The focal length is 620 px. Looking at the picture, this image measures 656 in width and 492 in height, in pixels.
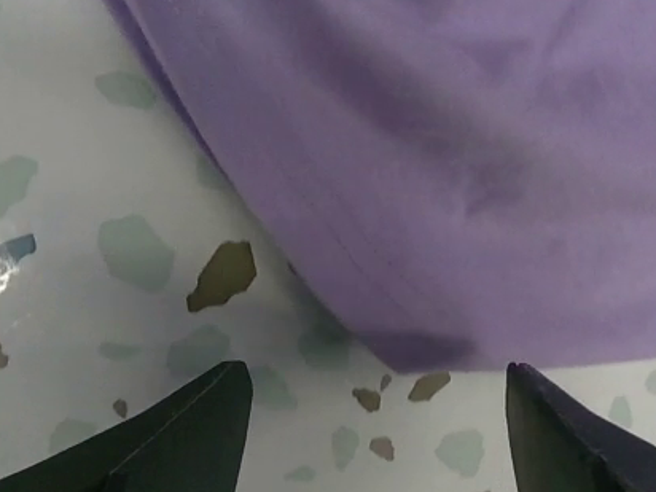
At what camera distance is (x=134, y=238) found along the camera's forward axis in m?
0.14

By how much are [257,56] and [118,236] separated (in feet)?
0.16

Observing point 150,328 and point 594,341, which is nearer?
point 150,328

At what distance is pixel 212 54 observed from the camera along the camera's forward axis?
0.14m

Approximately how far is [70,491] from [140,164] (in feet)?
0.26

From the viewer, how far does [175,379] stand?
0.15 m

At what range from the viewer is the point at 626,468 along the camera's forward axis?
79 mm

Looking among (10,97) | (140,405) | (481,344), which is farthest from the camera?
(481,344)

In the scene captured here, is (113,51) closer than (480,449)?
Yes

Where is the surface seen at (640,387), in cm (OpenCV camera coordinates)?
(10.9, 4.9, 20.2)

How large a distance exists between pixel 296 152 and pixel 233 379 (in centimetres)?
5.4

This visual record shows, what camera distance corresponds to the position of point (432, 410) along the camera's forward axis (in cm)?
17.9

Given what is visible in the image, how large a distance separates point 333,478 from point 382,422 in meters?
0.02

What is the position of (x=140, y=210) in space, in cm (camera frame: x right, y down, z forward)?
(-4.0, -0.7, 14.2)

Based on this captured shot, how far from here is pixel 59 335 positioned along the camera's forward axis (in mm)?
145

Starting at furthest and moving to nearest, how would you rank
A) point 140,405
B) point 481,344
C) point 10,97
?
point 481,344, point 140,405, point 10,97

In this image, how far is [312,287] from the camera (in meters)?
0.15

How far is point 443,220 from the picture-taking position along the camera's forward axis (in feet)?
0.54

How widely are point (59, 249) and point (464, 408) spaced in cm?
11.7

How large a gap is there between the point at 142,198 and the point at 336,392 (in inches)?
2.78

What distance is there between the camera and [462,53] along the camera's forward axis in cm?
15.3

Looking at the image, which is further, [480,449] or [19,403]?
[480,449]

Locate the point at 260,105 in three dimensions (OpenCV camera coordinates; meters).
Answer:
(-0.015, -0.031, 0.143)
